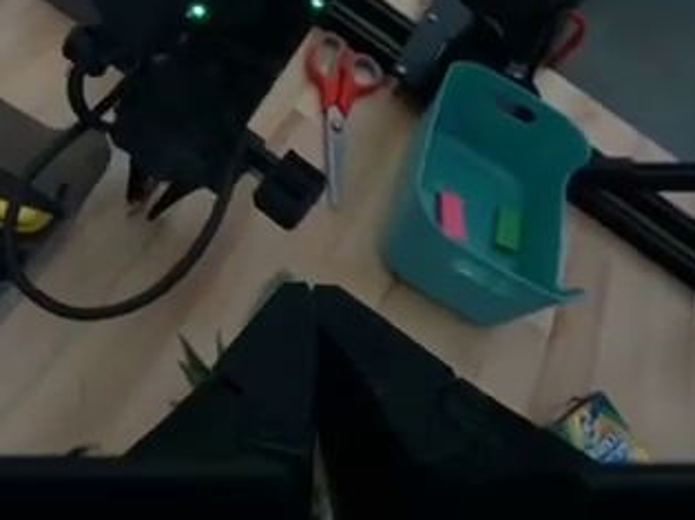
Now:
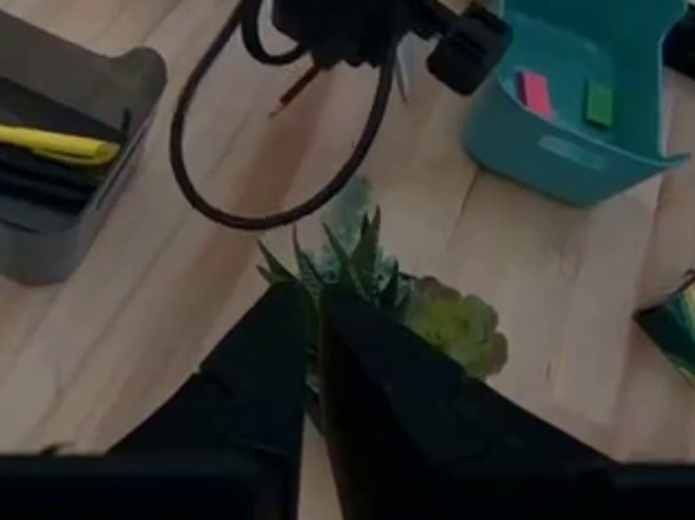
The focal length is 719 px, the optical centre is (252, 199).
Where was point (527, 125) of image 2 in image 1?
[441, 243]
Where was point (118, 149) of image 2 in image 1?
[50, 220]
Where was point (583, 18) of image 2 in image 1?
[499, 149]
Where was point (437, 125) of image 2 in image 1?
[358, 232]
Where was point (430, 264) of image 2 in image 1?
hidden
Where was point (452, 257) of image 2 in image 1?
hidden
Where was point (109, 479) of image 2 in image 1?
on the gripper
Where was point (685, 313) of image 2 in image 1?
[567, 439]
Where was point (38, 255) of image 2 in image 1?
out of view
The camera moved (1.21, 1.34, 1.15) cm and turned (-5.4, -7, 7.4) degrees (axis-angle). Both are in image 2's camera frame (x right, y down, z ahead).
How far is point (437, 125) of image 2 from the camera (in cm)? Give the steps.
Match in image 1: (358, 232)
Lens distortion: small
Without the rotation = (358, 232) rotated by (5.4, 7, -7.4) degrees = (449, 144)
Shift in y = 144 - 125 = 19 px
Pixels from centre = 144 - 199 = -55 px
Depth = (focal length · move down - pixels from centre · move ahead) / shift = (719 · 1.34 - (-55) · 1.15) / 19 = (963.46 - (-63.25)) / 19 = 1026.71 / 19 = 54.0 cm
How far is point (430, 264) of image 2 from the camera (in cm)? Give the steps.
Match in image 1: hidden, so can't triangulate
Depth by eye ≈ 47.3 cm
